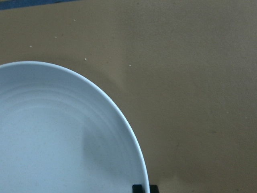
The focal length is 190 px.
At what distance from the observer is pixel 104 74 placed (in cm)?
18.1

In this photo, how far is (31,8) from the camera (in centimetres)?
19.9

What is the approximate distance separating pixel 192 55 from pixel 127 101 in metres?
0.073

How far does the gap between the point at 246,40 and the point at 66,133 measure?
18.4 centimetres

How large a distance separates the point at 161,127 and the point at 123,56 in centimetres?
7.6

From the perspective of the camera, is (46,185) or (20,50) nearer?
(46,185)

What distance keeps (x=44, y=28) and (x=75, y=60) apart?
0.050m

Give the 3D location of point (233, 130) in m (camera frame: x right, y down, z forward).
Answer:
(0.090, 0.029, 0.159)

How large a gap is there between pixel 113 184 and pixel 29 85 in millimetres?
122

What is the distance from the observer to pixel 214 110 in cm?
16.2

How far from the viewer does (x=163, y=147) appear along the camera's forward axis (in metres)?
0.167

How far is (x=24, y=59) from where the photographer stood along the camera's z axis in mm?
197

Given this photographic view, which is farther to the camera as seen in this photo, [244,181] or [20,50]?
[20,50]

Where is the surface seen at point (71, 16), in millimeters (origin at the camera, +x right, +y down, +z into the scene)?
(-59, -81, 191)

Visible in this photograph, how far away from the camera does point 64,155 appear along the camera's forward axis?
0.179 meters

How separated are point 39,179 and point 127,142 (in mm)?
96

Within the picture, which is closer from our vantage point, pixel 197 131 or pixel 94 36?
pixel 197 131

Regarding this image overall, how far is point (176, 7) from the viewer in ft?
0.568

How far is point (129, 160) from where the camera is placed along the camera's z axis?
163mm

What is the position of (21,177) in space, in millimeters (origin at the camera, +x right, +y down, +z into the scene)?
(-106, 80, 182)

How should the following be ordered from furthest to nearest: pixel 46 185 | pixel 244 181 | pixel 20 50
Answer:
pixel 20 50 → pixel 46 185 → pixel 244 181

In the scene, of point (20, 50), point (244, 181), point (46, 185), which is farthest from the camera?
point (20, 50)

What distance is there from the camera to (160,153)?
167 mm
